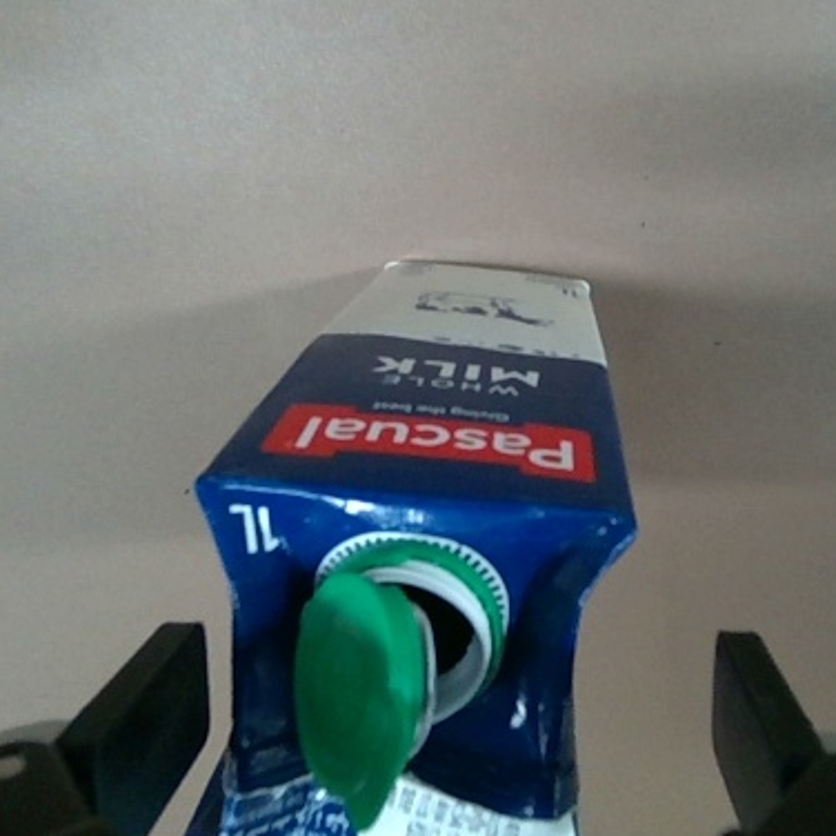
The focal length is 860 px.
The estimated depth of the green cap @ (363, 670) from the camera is 0.123 m.
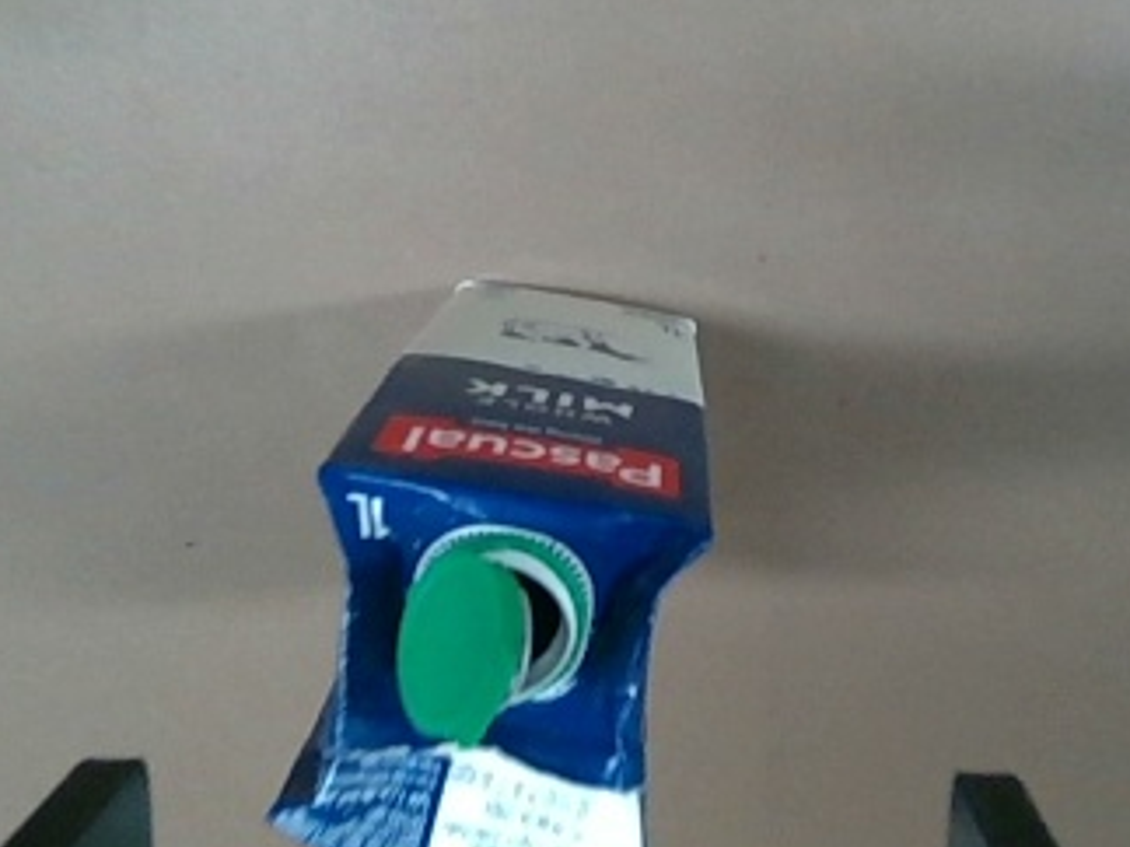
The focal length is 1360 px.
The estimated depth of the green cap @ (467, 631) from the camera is 0.226 m.
